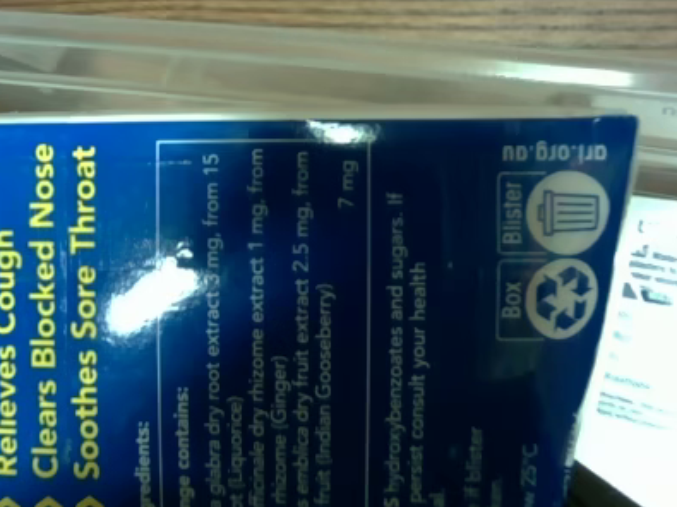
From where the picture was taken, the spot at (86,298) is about 5.8 centimeters away.
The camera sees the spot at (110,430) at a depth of 6.1 centimeters.
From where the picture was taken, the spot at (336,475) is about 6.4 centimeters away.
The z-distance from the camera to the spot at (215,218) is 5.8 centimeters.
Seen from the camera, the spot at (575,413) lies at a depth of 6.6 centimeters.
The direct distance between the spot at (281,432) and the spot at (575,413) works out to 3.3 centimeters.
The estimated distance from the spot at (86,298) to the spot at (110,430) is 1.5 centimeters.
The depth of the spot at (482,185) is 6.1 centimeters.
